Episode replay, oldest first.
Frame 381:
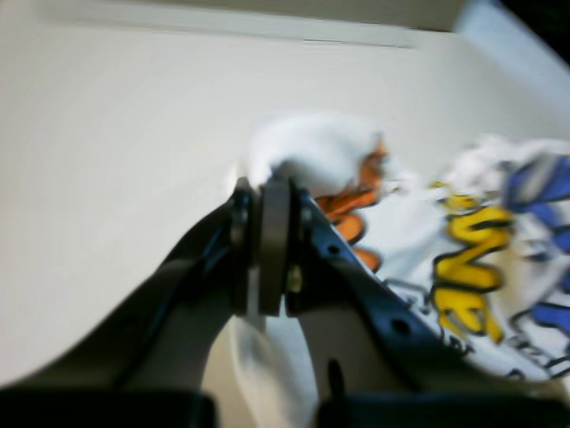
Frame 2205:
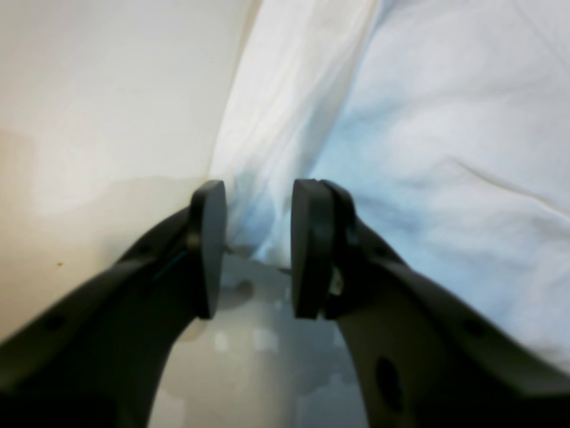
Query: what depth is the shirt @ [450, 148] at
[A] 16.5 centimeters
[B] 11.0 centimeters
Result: A
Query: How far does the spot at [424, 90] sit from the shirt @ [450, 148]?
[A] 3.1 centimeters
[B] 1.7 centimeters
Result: A
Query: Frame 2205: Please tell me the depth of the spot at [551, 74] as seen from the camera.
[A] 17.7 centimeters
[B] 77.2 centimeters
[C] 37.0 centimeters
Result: A
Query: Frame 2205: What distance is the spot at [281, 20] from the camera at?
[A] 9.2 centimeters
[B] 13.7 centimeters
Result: B
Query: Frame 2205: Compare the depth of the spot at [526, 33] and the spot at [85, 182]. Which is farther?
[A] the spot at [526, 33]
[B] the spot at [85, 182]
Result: A
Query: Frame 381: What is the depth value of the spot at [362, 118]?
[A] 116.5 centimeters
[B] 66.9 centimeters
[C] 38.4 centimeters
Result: C
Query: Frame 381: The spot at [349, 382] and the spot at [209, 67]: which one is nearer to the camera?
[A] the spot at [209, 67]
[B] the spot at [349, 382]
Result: B
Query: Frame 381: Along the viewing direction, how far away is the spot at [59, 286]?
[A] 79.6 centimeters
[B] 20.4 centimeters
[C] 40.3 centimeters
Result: B
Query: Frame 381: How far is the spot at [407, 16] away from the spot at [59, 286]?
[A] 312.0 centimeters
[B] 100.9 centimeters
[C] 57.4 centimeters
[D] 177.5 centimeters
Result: C
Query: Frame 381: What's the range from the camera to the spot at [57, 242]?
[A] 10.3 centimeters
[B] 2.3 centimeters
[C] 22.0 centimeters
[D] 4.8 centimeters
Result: C
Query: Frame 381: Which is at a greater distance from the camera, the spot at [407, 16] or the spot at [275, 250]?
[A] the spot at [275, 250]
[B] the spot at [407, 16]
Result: B
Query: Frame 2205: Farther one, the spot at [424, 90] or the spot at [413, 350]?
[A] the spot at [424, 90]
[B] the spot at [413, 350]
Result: A
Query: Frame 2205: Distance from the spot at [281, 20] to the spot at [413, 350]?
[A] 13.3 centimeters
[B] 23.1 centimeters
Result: A
